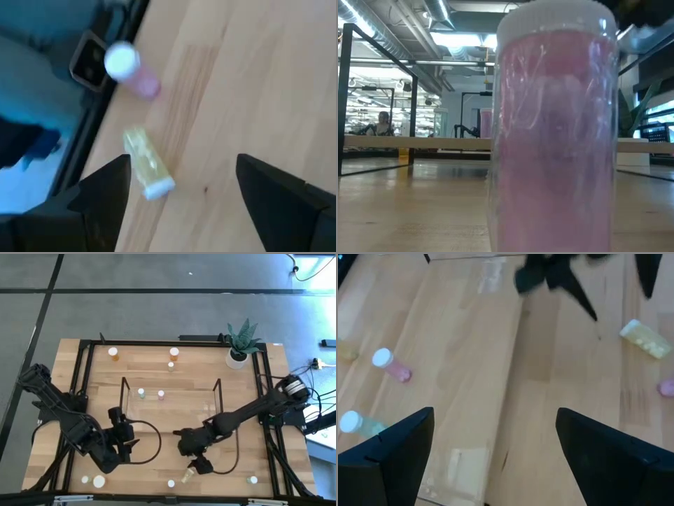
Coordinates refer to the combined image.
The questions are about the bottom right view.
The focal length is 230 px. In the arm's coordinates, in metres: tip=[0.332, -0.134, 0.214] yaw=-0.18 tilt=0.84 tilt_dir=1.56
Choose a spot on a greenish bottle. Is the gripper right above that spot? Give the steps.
Greenish bottle: pixel (360, 424)
Going straight down, the gripper lands at: (514, 470)
Gap right in the picture ≈ -0.176 m
Gap up in the picture ≈ 0.047 m
Picture right, in the arm's axes = (cos(yaw), sin(yaw)) = (cos(-0.18), sin(-0.18)) = (0.984, -0.179)
Picture up, in the arm's axes = (-sin(yaw), cos(yaw)) = (0.179, 0.984)
Move = gap right * picture right + gap up * picture up = -0.176 * (0.984, -0.179) + 0.047 * (0.179, 0.984) = (-0.165, 0.078) m
New position = tip + move = (0.332, -0.134) + (-0.165, 0.078) = (0.167, -0.056) m
Distance to move = sqrt((-0.165)^2 + 0.078^2) = 0.183 m
Lined up (within 0.02 m)? 0.183 >= 0.02, so no
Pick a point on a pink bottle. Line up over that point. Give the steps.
Pink bottle: pixel (391, 364)
Going straight down, the gripper lands at: (514, 470)
Gap right in the picture ≈ -0.148 m
Gap up in the picture ≈ 0.127 m
Picture right, in the arm's axes = (cos(yaw), sin(yaw)) = (cos(-0.18), sin(-0.18)) = (0.984, -0.179)
Picture up, in the arm's axes = (-sin(yaw), cos(yaw)) = (0.179, 0.984)
Move = gap right * picture right + gap up * picture up = -0.148 * (0.984, -0.179) + 0.127 * (0.179, 0.984) = (-0.123, 0.151) m
New position = tip + move = (0.332, -0.134) + (-0.123, 0.151) = (0.209, 0.017) m
Distance to move = sqrt((-0.123)^2 + 0.151^2) = 0.195 m
Lined up already (within 0.02 m)? 0.195 >= 0.02, so no
